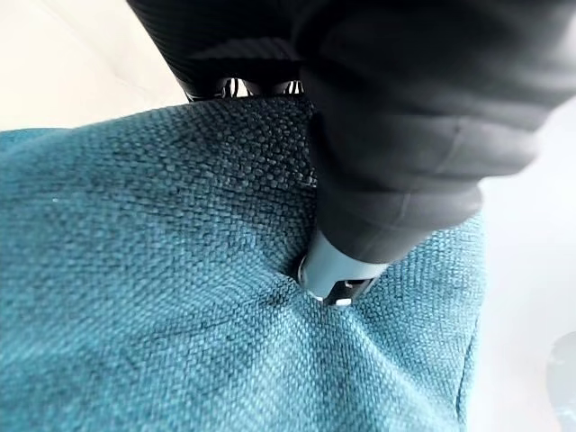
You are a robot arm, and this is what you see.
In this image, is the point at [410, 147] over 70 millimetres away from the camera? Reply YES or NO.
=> NO
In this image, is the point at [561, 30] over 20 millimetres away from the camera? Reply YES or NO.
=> YES
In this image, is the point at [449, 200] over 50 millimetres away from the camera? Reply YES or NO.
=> YES
